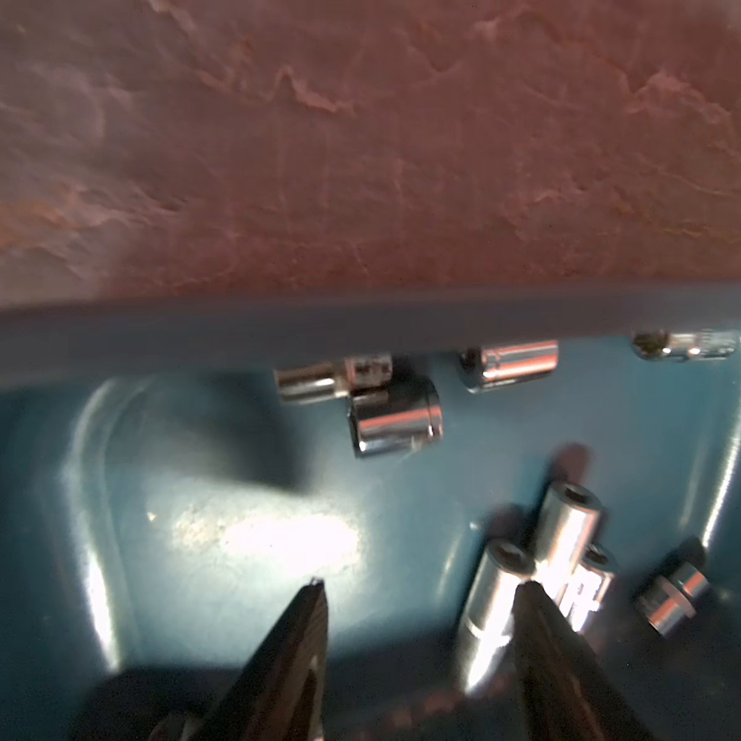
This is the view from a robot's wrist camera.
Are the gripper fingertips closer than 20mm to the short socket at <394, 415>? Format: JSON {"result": false}
